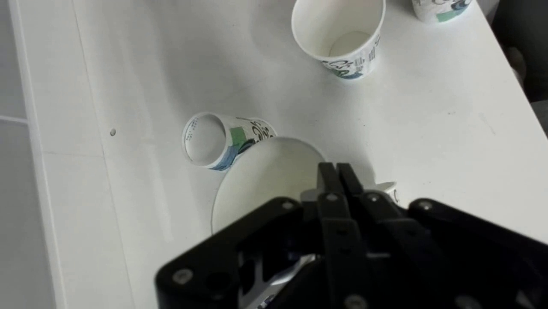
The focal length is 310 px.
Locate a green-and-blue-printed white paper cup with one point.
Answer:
[239, 140]

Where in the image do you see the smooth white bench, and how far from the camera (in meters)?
[445,103], 0.355 meters

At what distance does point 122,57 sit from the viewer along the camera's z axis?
1.806 feet

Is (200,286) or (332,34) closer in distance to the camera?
(200,286)

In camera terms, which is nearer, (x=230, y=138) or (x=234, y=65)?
(x=230, y=138)

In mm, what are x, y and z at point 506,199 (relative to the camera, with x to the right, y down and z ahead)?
(239, 46, 327)

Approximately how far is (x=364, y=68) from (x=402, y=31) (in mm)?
75

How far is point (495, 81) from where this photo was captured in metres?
0.34

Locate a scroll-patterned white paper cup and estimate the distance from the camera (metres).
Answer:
[341, 38], 0.404 metres

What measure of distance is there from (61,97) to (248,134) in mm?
361

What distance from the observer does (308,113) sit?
16.34 inches

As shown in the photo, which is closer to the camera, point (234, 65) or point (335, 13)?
point (335, 13)

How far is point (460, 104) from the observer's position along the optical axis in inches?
13.75

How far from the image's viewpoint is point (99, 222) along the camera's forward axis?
497 mm

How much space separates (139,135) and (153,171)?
2.67 inches

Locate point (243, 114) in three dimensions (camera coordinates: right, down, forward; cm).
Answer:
(-4.7, -6.0, 45.2)

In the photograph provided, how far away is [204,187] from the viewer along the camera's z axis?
18.43 inches

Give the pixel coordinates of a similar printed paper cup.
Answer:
(441,8)

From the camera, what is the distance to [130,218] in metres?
0.52

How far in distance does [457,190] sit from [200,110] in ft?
1.18

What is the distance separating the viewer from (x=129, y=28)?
549 millimetres

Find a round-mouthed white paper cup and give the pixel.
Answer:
[268, 184]
